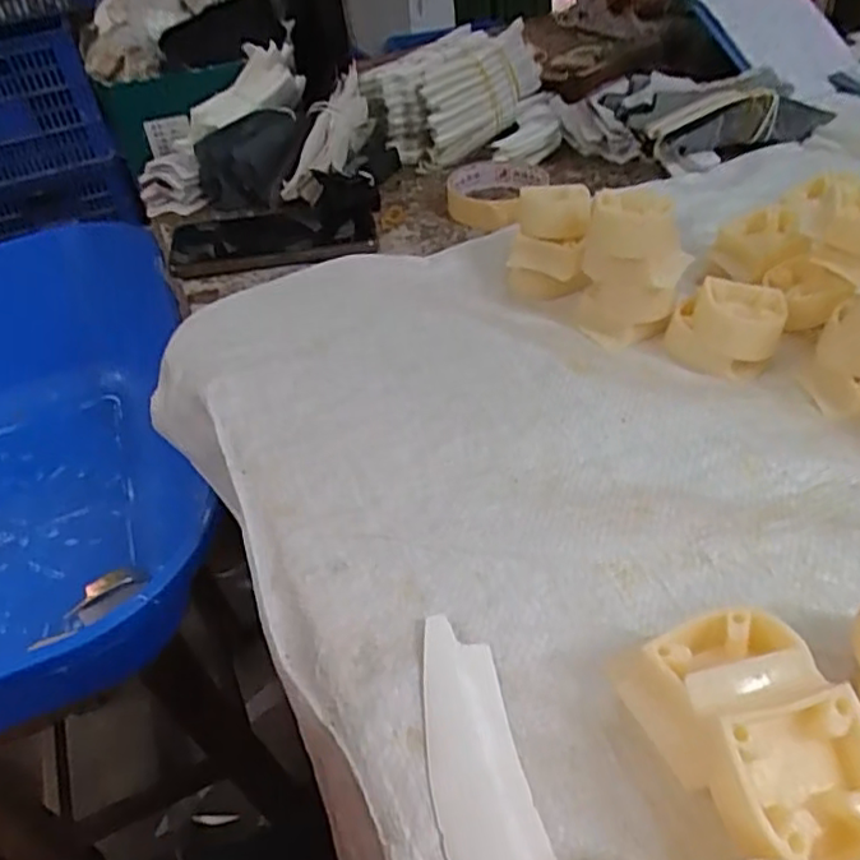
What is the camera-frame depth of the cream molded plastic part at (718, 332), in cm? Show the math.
Opposite edges: (672, 315), (780, 339)
Actual size across the line of sight ≈ 6.5 cm
Size in pixels = √((780 − 672)² + (339 − 315)²) = 111 px
Focal length ≈ 730 px
Depth = focal length × actual size ÷ size in pixels = 730 × 6.5 ÷ 111 = 42.7 cm
